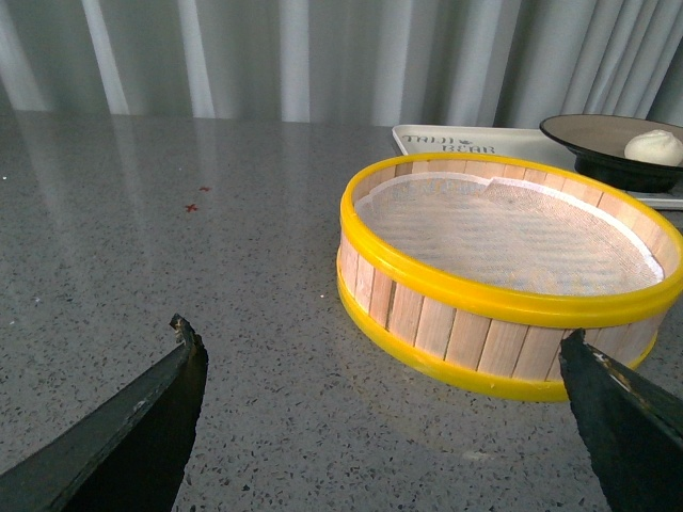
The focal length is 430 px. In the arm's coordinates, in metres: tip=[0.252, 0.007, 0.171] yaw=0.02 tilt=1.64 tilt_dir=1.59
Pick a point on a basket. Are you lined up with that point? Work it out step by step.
Basket: pixel (487, 338)
Where the gripper would land, going straight down: below the image
Error right in the image: about 0.069 m
Error up in the image: about 0.095 m
Image right, in the arm's axes = (cos(yaw), sin(yaw)) = (cos(0.02), sin(0.02)) = (1.000, 0.020)
Image up, in the arm's axes = (-sin(yaw), cos(yaw)) = (-0.020, 1.000)
Move = error right * image right + error up * image up = 0.069 * (1.000, 0.020) + 0.095 * (-0.020, 1.000) = (0.067, 0.096) m
New position = tip + move = (0.252, 0.007) + (0.067, 0.096) = (0.319, 0.103) m
Distance to move = sqrt(0.067^2 + 0.096^2) = 0.117 m
Lined up (within 0.02 m)? 0.117 >= 0.02, so no
